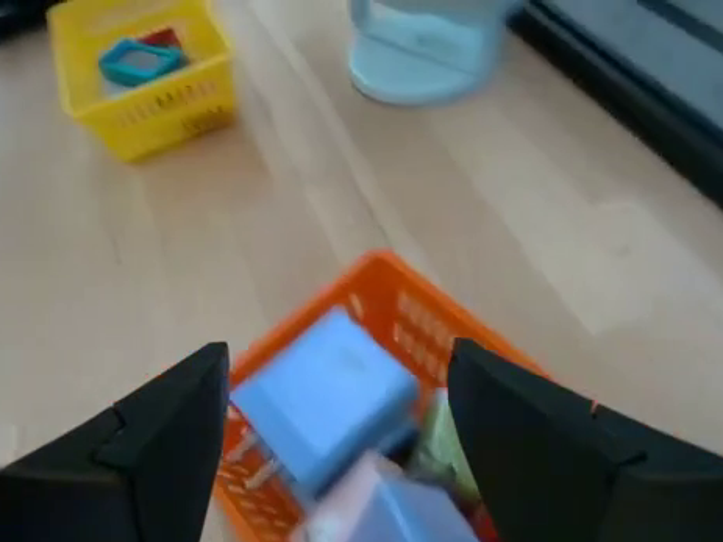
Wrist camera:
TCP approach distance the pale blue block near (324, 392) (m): 0.06
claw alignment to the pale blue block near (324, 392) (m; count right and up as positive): +0.00, -0.05
